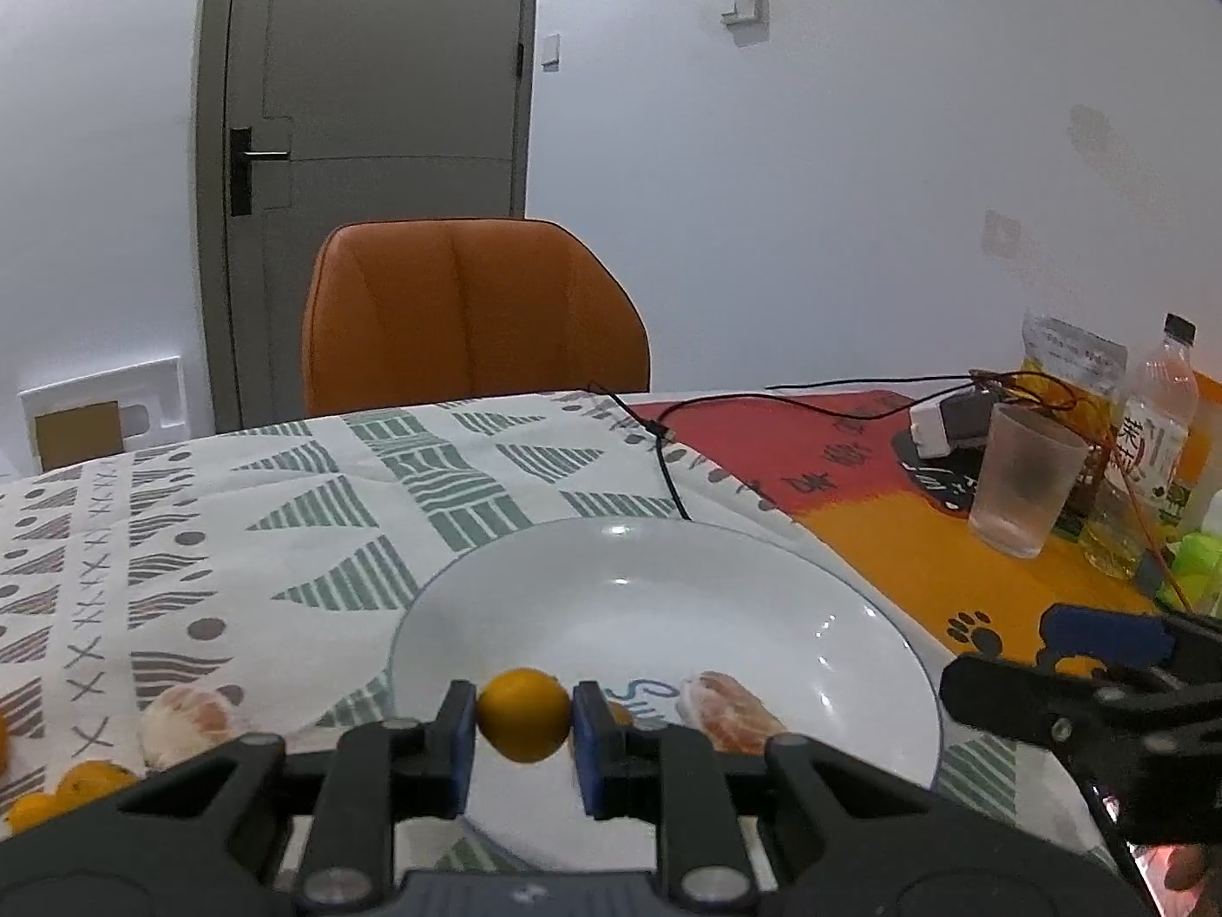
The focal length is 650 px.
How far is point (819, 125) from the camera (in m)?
0.768
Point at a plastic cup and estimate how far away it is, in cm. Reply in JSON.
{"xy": [1033, 459], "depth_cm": 35.5}
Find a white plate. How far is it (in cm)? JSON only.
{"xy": [637, 608], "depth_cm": 29.6}
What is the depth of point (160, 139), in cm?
114.2
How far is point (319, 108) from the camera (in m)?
1.282
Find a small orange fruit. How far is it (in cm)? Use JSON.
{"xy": [522, 709], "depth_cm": 13.2}
